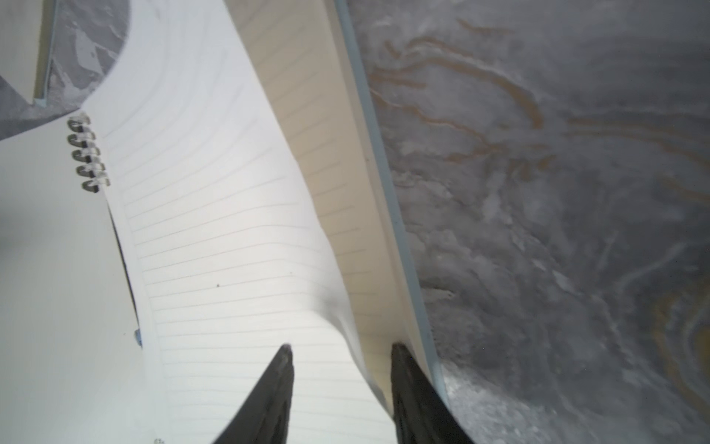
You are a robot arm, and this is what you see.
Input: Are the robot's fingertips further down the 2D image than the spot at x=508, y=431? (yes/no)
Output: no
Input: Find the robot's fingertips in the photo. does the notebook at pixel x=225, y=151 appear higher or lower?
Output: higher
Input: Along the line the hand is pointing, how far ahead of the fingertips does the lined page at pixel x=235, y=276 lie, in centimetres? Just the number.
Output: 3.8
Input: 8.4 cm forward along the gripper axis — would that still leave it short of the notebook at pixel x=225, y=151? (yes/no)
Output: no
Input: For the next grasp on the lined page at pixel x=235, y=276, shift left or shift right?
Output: left
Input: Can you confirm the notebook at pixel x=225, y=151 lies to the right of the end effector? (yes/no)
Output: no
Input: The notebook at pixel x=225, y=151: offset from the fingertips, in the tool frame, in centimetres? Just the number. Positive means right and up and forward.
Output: (-5.5, 6.2, 5.1)
